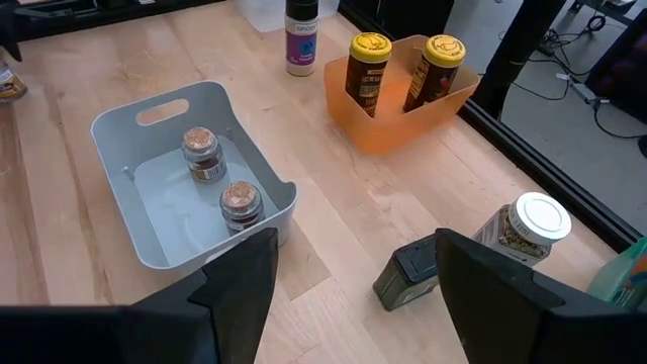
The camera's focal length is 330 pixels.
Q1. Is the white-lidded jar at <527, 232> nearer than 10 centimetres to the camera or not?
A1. No

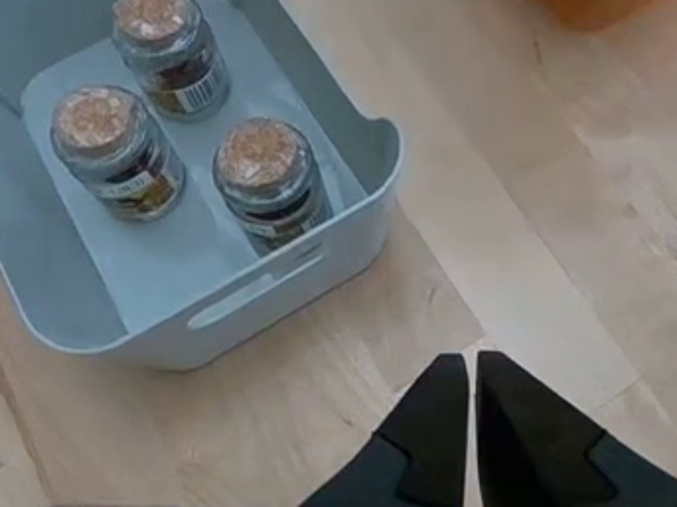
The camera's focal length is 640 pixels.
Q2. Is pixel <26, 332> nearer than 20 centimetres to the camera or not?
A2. No

